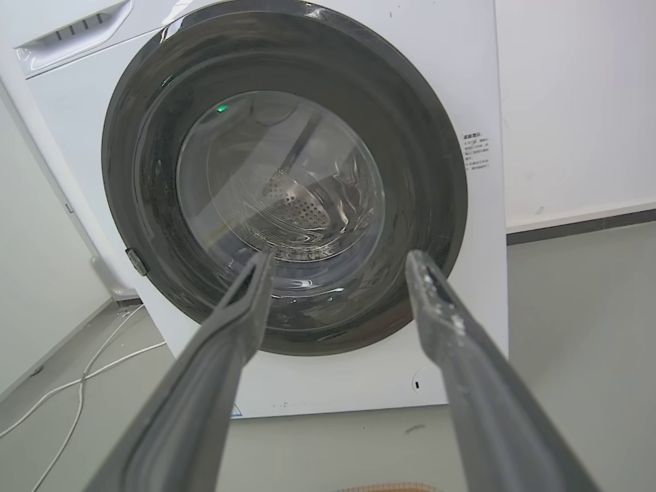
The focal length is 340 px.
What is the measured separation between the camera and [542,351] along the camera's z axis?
735 millimetres

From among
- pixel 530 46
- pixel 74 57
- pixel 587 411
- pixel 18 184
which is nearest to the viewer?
pixel 74 57

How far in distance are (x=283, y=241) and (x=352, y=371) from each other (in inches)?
11.10

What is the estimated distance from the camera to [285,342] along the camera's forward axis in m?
0.558

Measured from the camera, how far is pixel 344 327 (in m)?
0.528

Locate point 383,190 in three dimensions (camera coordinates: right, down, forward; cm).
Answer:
(7.1, -7.3, 43.9)

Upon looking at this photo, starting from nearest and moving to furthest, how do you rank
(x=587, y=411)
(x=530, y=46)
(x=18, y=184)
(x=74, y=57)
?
(x=74, y=57) < (x=587, y=411) < (x=530, y=46) < (x=18, y=184)

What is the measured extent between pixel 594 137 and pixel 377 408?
3.015 ft

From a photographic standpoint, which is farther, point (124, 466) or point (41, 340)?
point (41, 340)

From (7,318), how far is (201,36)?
1.197 m

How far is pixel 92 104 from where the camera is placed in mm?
444

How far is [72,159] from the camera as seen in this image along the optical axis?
488 millimetres

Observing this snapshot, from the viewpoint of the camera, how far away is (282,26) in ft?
1.138

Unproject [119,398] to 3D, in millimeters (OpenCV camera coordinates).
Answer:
(-605, 440, 971)

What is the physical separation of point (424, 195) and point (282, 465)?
1.928 ft

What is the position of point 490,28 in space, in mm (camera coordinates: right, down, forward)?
(175, -236, 352)

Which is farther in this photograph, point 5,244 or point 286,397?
point 5,244

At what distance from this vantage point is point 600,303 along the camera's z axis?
2.645 ft

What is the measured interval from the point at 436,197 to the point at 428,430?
1.592 ft

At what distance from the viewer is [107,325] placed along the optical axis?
1384 mm

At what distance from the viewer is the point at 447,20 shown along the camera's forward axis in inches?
14.08

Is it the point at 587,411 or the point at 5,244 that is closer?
the point at 587,411

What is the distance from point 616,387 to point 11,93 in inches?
72.11
